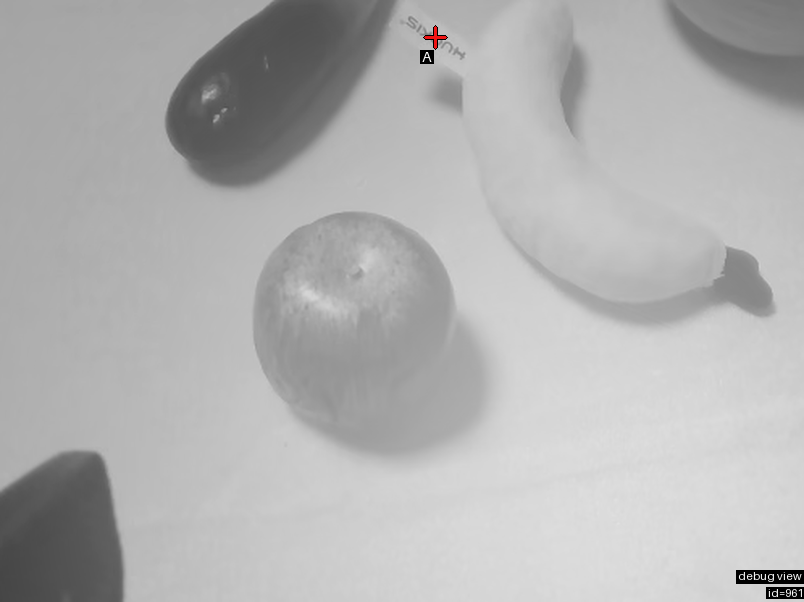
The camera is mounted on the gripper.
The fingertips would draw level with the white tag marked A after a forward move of 13.6 inches.
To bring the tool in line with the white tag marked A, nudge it left.
